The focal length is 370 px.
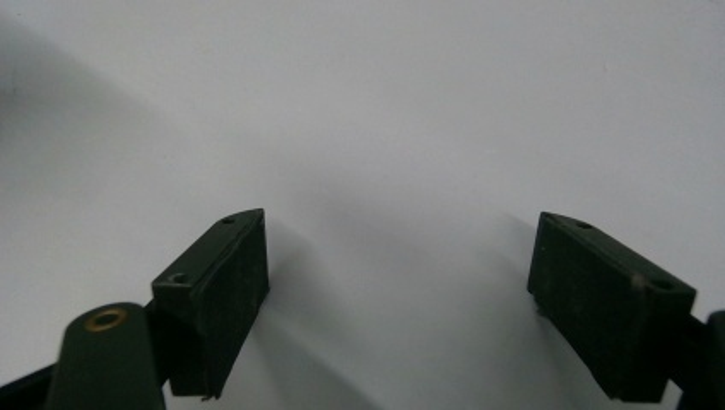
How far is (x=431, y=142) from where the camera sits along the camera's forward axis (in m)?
0.130

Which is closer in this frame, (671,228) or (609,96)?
(671,228)

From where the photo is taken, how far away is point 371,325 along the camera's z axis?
100 millimetres

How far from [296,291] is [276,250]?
14 mm

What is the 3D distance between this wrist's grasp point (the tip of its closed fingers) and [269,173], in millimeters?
44

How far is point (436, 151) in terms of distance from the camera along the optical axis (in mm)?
128

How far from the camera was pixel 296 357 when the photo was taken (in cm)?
9.6

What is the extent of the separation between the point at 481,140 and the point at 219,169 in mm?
90

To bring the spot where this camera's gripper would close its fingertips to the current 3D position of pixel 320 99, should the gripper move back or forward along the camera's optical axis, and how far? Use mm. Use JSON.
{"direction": "forward", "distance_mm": 27}

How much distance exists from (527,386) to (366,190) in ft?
0.230

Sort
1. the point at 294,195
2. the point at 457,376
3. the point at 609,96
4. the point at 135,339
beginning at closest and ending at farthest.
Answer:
1. the point at 135,339
2. the point at 457,376
3. the point at 294,195
4. the point at 609,96

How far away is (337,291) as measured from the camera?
10.5 cm

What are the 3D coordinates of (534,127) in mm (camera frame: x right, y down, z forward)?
(62, -28, 133)

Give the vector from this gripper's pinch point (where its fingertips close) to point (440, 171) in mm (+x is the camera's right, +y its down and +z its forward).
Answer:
(17, -18, 12)

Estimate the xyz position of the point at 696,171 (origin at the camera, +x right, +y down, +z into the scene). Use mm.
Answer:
(113, -11, 124)

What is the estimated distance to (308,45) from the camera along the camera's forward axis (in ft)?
0.504

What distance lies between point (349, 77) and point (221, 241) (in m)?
0.094

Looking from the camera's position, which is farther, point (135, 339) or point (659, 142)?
point (659, 142)

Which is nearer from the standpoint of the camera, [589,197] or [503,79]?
[589,197]

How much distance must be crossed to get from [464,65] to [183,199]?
0.116m

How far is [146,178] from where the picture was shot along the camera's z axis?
0.400 ft

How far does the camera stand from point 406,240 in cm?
11.2

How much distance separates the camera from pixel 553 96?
0.461 ft

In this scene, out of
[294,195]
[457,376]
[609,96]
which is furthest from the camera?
[609,96]

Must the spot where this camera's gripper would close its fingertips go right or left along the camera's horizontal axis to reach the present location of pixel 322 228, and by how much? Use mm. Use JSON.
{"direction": "left", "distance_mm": 21}

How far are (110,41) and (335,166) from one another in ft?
0.378

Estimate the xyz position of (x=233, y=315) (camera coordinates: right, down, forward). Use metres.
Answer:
(-0.025, 0.022, 0.072)
